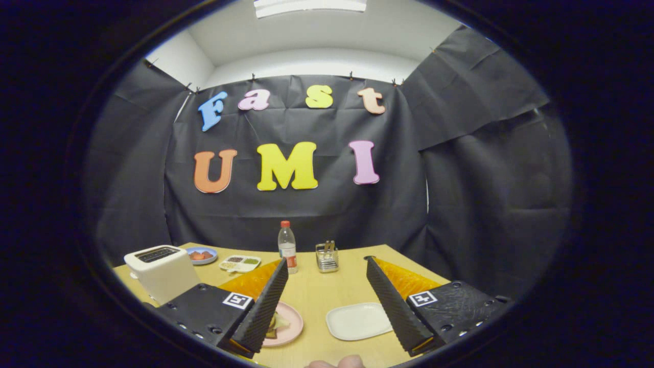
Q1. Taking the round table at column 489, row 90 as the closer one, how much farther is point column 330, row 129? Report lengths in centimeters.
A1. Round table not visible.

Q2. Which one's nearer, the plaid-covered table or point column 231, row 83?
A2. Not in view.

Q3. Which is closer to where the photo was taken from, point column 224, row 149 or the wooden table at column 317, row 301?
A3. The wooden table at column 317, row 301.

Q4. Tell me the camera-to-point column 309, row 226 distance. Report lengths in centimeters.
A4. 91.3 cm.

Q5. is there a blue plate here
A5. Yes.

